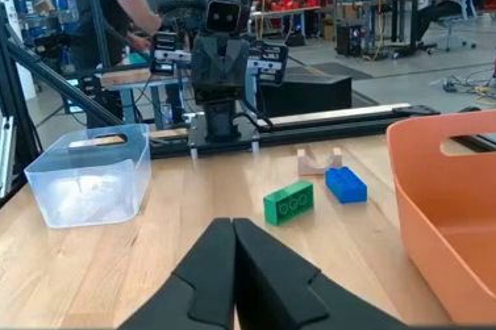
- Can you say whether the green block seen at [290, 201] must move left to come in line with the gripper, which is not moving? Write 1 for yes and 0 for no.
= 1
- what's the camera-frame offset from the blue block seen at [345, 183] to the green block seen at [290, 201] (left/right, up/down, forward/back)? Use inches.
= left by 3.0, down by 0.8, back by 1.4
